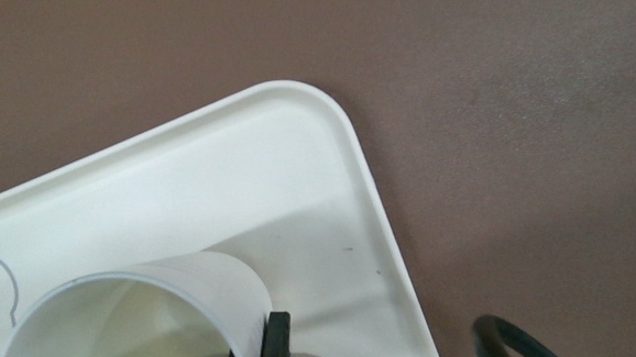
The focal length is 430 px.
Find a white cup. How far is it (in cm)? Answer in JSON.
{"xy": [155, 315], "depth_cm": 18.2}
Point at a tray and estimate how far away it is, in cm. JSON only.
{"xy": [259, 178], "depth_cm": 19.5}
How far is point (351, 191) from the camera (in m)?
0.187
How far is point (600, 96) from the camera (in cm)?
17.6
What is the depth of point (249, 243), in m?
0.196
